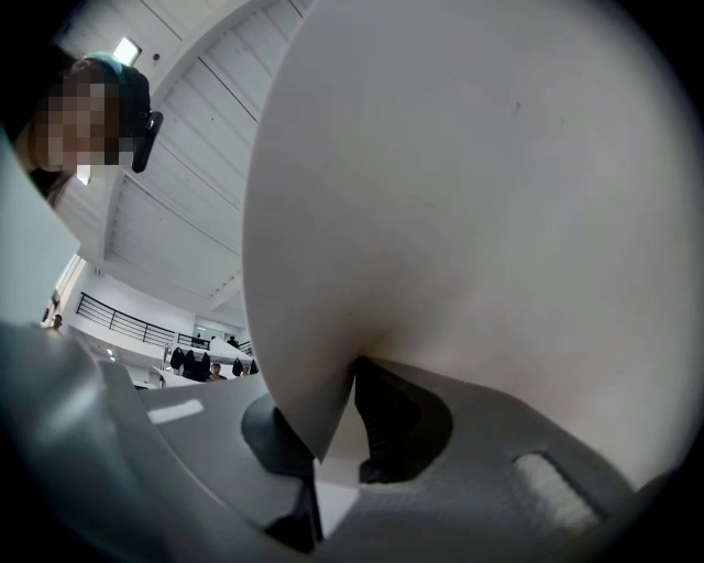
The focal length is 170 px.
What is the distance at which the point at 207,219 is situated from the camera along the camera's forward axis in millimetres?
1425

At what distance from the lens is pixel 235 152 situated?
1050mm

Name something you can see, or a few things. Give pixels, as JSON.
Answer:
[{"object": "cloth", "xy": [474, 165]}]

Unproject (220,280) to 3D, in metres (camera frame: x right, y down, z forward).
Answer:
(-2.077, 0.076, 2.213)

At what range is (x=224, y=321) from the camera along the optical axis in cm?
264.5

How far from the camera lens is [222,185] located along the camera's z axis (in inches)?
48.09

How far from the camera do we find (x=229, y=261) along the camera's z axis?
1971 mm

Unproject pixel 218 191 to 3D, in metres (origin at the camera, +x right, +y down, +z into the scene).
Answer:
(-1.307, -0.822, 1.254)

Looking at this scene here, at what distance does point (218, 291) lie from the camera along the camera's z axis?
2.351 metres

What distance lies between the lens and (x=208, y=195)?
1.236m

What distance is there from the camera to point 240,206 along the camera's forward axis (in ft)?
4.756
